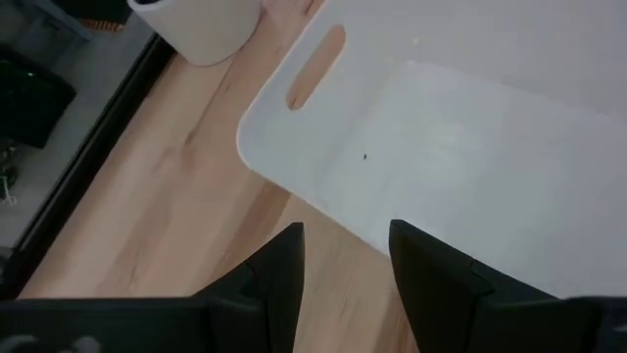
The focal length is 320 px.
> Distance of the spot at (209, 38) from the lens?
30 cm
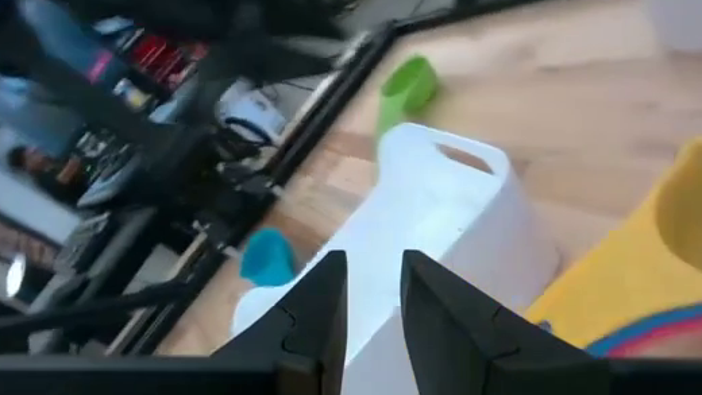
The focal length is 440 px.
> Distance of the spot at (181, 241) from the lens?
94 cm
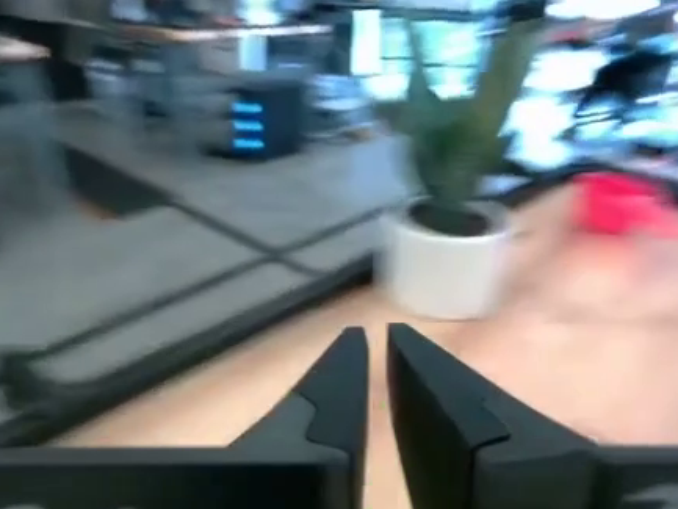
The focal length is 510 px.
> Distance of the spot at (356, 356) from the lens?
9 cm
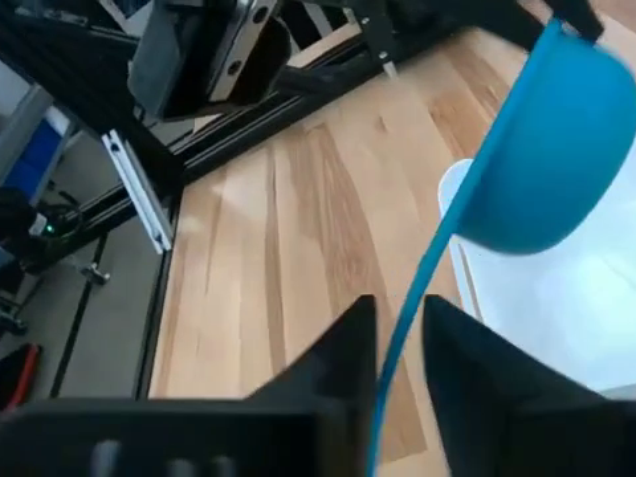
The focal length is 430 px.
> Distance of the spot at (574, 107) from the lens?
8 cm
